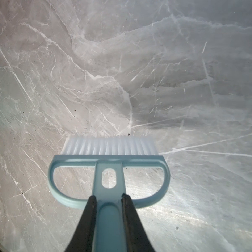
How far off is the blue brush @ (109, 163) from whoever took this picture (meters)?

0.12m

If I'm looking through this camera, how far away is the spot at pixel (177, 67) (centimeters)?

18cm

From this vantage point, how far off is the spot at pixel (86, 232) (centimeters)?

6cm

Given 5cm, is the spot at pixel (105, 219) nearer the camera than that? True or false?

false

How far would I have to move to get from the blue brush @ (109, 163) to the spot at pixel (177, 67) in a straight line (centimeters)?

14cm

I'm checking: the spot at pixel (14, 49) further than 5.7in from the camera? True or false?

true

